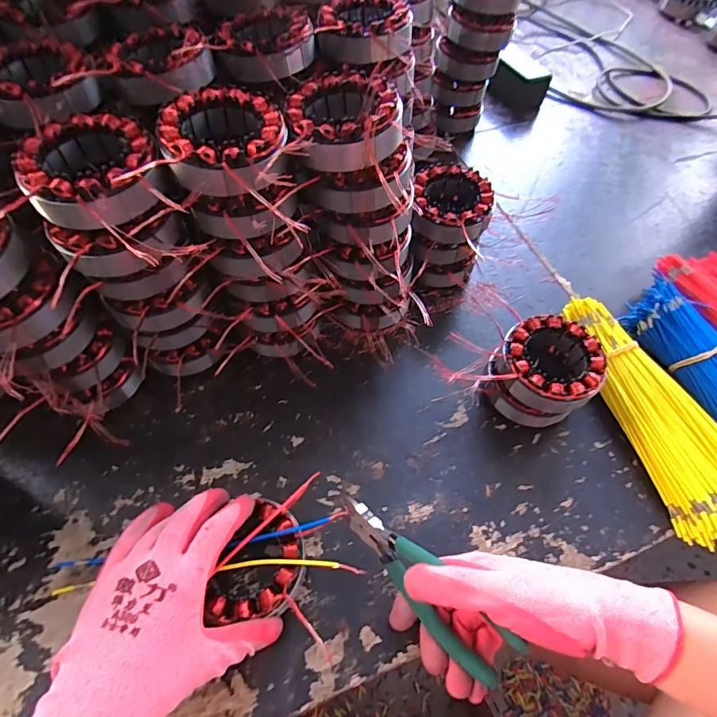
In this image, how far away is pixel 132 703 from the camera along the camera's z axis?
23.2 centimetres

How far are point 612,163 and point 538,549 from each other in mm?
595

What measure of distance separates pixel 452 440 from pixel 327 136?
11.14 inches

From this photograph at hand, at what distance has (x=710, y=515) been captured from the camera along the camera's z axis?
0.364 metres

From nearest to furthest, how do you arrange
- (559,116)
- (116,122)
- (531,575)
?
1. (531,575)
2. (116,122)
3. (559,116)

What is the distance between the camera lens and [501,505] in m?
0.390

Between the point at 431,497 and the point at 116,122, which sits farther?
the point at 431,497

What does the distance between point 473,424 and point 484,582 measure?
0.186 metres

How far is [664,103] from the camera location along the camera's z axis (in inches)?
29.50

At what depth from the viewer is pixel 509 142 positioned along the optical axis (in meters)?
0.694

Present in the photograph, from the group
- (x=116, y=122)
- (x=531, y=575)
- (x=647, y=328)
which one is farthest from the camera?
(x=647, y=328)

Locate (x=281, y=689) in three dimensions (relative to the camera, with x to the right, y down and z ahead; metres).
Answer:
(-0.054, 0.233, 0.312)

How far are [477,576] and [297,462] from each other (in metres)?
0.194

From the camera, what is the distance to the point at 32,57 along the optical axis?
0.365m

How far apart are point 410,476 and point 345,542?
0.082m

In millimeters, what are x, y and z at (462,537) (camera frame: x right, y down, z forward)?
(88, 151, 374)

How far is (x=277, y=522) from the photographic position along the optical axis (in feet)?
1.138

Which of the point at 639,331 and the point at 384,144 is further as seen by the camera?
the point at 639,331

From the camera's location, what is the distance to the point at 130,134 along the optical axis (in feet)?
0.985

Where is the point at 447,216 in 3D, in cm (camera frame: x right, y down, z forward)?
(8.7, -13.7, 43.0)

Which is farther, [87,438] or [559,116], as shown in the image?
[559,116]

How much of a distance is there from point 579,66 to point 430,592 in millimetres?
962

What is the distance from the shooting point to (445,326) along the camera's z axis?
49.7 centimetres
